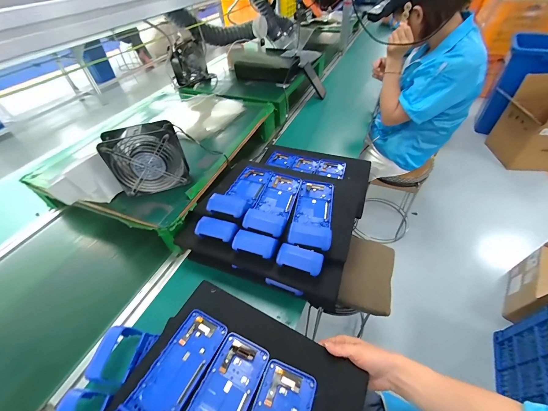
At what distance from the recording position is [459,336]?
1310mm

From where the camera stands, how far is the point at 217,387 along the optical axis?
381 mm

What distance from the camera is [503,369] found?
0.96 meters

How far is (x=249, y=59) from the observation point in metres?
1.05

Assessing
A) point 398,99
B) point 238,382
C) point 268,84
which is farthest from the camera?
point 268,84

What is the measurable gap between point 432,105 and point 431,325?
1225 mm

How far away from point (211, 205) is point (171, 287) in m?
0.21

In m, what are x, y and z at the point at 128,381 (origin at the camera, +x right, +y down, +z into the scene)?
(-0.249, 0.302, 0.413)

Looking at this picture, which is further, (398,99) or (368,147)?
(368,147)

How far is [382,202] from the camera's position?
171.6cm

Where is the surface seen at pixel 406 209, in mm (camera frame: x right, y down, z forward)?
(905, 24, 1652)

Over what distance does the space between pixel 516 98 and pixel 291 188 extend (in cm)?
213.6

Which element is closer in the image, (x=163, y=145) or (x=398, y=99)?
(x=163, y=145)

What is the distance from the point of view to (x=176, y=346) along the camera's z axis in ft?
1.39

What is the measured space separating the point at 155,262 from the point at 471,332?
1578 mm

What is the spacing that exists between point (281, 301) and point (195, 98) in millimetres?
857

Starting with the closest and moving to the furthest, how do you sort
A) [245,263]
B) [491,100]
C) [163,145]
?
[245,263]
[163,145]
[491,100]

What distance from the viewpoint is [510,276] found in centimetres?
123.0

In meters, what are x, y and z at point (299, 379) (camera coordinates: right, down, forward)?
(0.041, 0.277, 0.385)

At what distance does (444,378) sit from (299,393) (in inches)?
8.93

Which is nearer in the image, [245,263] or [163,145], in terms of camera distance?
[245,263]

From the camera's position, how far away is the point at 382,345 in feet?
4.86

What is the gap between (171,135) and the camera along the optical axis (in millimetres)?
518
